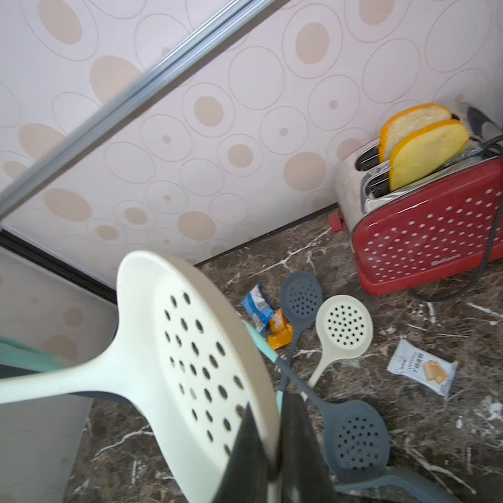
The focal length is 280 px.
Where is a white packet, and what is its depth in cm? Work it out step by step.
Position in the image: (414, 364)
Endpoints: (417, 381), (431, 354)
Size in pixels = √((431 - 417)² + (381 - 354)²) = 30 px
True size ≈ 4.3 cm
Distance = focal length × true size / size in pixels = 280 × 4.3 / 30 = 40.1 cm
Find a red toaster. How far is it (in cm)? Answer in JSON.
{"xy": [417, 229], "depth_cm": 39.9}
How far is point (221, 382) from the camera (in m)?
0.107
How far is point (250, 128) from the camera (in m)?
0.593
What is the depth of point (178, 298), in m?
0.117
